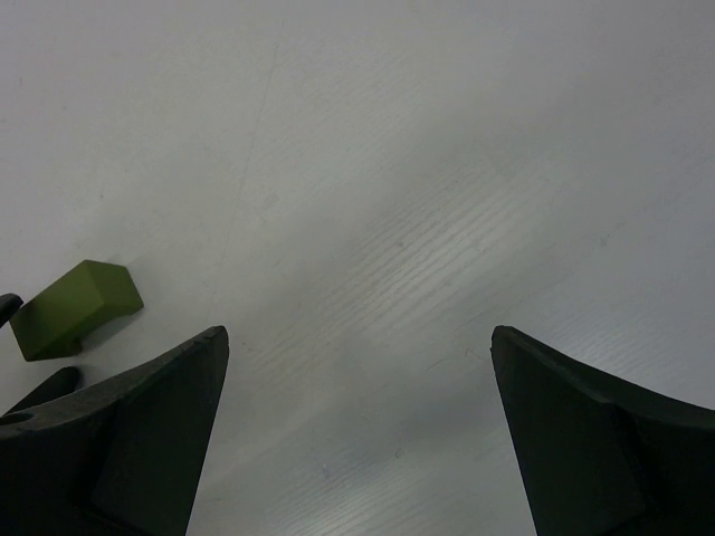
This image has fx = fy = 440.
Let me know whether pixel x=547, y=446 is farther from the camera than 5.6 centimetres. Return JSON.
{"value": true}
What's the distance to pixel x=654, y=179 from the camera position? (Unit: cm) Return JSON.
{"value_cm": 19.4}
How much farther off is pixel x=94, y=115 than pixel x=375, y=140? (Unit: cm) Return JSON.
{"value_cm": 4.1}
Could you tell me how far apart pixel x=268, y=65 and pixel x=654, y=179 really are? (Unit: cm) Return JSON.
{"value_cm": 20.4}
what depth is pixel x=527, y=233 at
(Unit: cm) Return JSON.
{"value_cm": 20.8}
Estimate the true distance between pixel x=527, y=233 and pixel x=547, y=446. (Unit: cm) Return JSON.
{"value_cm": 12.4}
